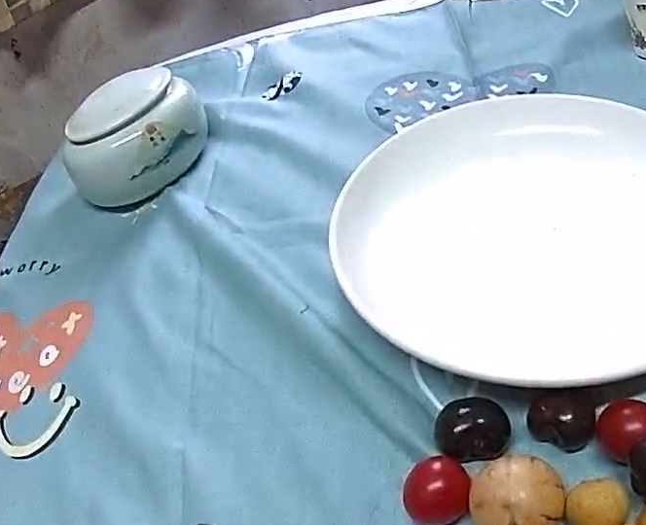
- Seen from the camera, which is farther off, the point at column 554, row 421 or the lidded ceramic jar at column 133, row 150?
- The lidded ceramic jar at column 133, row 150 is farther.
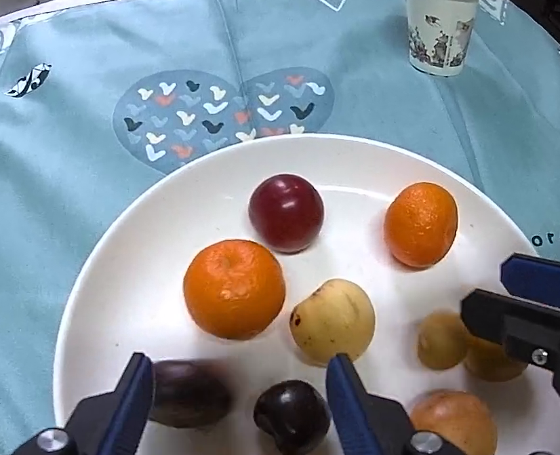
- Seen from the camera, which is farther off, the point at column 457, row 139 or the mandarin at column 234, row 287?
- The point at column 457, row 139 is farther.
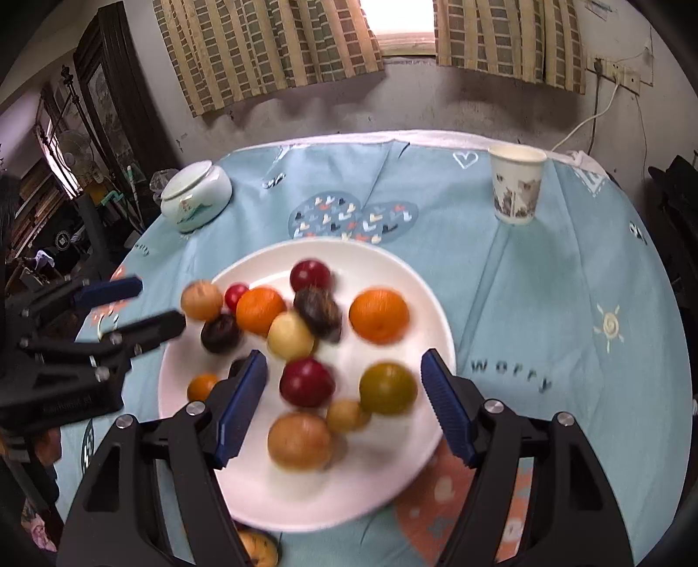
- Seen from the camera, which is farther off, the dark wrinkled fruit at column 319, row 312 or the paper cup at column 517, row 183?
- The paper cup is farther.
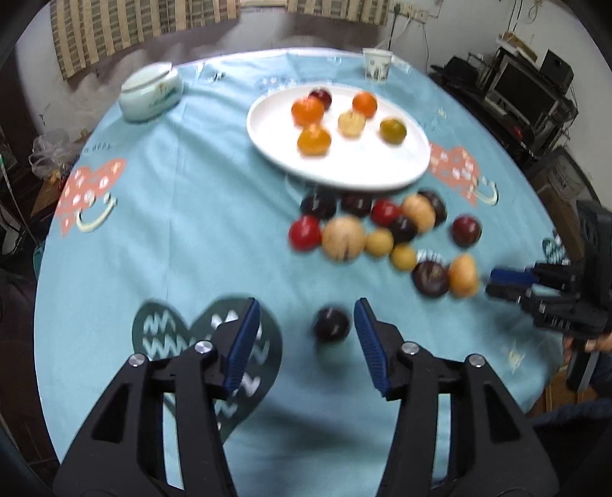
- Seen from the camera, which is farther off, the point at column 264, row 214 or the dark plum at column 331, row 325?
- The point at column 264, row 214 is farther.
